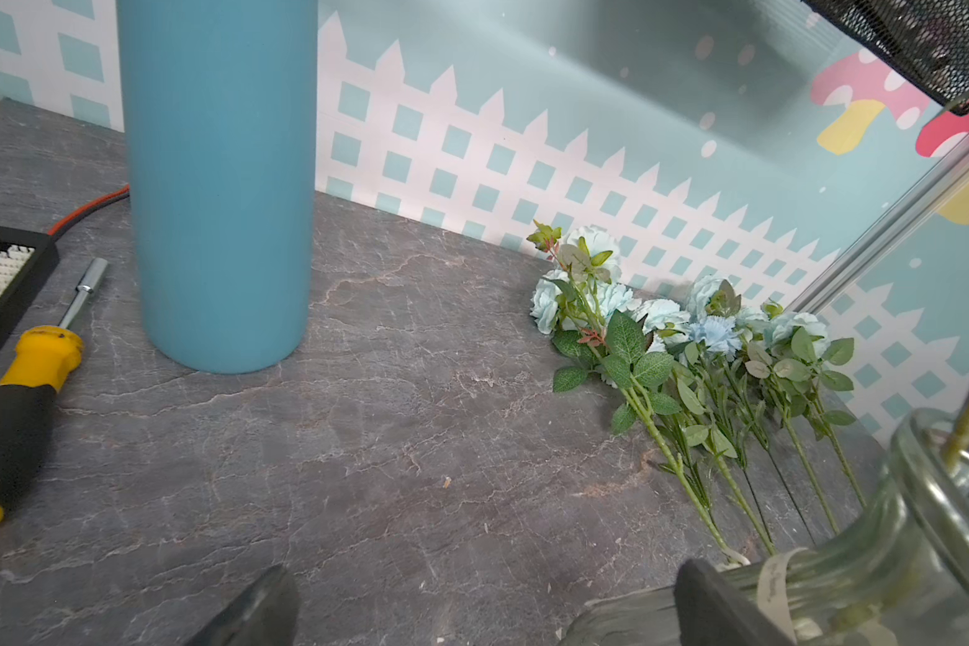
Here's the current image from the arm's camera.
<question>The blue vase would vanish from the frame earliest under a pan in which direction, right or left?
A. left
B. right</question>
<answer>B</answer>
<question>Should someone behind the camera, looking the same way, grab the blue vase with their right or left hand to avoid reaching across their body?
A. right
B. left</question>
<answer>B</answer>
